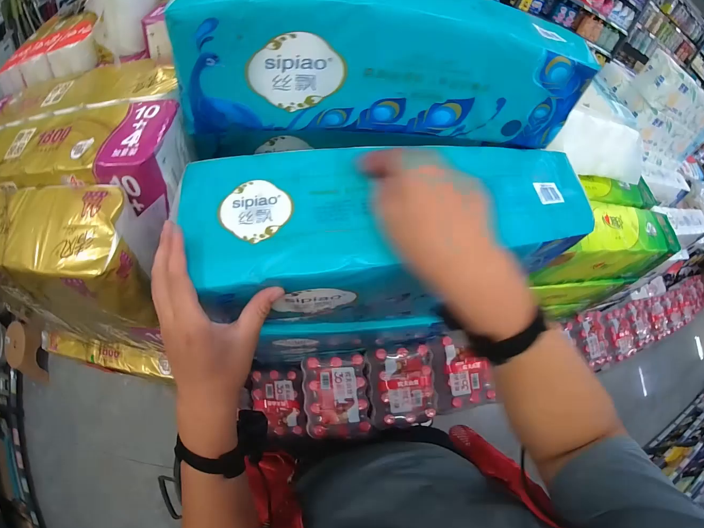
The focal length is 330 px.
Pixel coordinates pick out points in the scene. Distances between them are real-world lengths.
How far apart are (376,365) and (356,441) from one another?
230 mm

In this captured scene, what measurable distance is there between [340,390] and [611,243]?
741mm

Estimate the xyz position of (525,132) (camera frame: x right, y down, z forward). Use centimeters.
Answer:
(24.0, -18.4, 38.5)

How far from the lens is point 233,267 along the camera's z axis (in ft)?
0.939

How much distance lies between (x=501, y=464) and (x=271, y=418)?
774 millimetres

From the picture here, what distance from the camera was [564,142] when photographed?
0.490 meters

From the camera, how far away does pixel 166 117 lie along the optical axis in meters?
0.296

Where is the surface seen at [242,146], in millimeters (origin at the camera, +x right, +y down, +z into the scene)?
(-157, -160, 418)

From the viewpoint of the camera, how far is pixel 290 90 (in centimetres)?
30.3

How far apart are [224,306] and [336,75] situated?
0.263m

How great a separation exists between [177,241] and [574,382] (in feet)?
1.230

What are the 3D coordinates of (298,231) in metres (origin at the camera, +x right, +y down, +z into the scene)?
(-0.051, -0.030, 0.307)

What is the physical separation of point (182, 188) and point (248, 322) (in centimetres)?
15.7

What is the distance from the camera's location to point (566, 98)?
12.64 inches

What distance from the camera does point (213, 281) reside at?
276 mm

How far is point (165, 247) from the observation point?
0.268 m

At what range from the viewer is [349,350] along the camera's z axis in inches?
35.18

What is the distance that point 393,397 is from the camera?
83.1 centimetres
